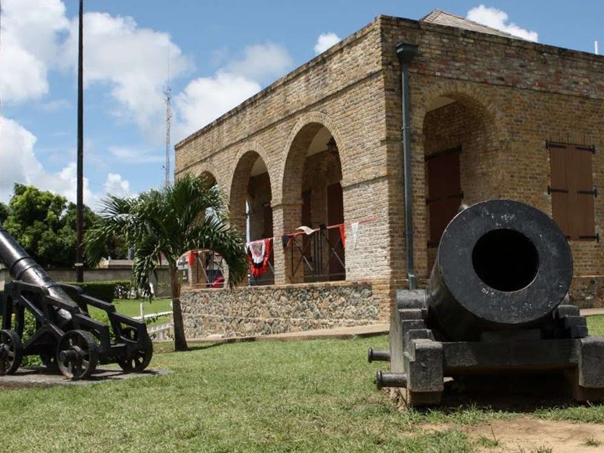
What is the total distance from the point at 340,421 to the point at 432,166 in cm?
1113

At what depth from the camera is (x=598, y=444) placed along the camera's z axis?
3.86 metres

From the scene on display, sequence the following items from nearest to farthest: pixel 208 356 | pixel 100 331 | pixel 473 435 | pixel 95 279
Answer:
pixel 473 435 → pixel 100 331 → pixel 208 356 → pixel 95 279

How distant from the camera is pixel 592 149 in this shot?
14671mm

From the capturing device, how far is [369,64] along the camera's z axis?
521 inches

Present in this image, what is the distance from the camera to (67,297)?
878 cm

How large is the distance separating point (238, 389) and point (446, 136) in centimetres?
962

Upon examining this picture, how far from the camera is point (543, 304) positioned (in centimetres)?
457

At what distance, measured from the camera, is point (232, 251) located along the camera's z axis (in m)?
13.6

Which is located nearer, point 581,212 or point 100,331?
point 100,331

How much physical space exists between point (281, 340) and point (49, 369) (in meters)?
4.38

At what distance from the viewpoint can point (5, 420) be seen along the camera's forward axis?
5.88m

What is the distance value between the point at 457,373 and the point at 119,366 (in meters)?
5.30

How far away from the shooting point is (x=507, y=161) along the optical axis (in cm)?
1361

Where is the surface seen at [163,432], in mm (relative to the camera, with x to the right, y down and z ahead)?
(-843, 1255, 4665)

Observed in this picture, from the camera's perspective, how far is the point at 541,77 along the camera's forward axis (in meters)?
14.1

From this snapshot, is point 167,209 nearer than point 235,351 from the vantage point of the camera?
No

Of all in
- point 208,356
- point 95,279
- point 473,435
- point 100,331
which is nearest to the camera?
point 473,435

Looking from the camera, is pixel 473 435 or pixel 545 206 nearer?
pixel 473 435

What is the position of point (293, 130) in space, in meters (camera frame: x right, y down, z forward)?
(-0.17, -2.01, 16.06)

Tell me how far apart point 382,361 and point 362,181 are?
6.46 metres

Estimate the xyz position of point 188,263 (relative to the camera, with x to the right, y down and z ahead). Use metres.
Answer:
(-3.28, 1.07, 22.17)

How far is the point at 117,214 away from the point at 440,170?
6.25m
